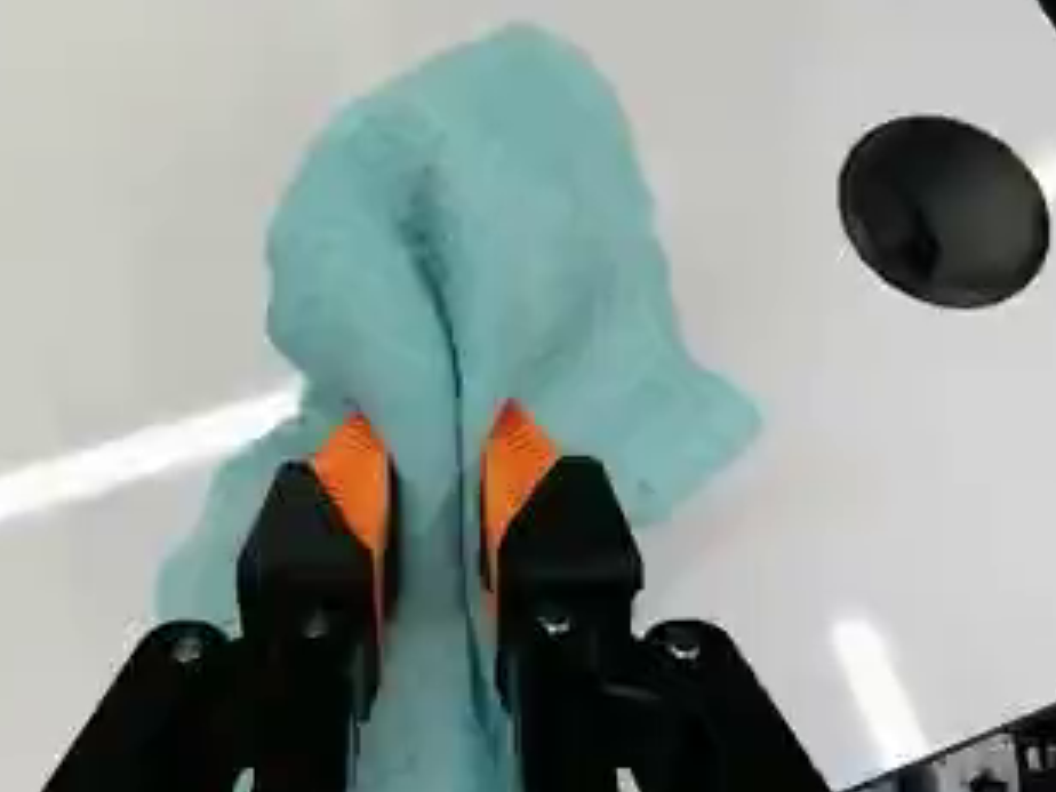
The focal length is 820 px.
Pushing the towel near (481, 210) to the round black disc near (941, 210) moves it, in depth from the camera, farther
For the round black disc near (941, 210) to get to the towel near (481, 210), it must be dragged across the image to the left.
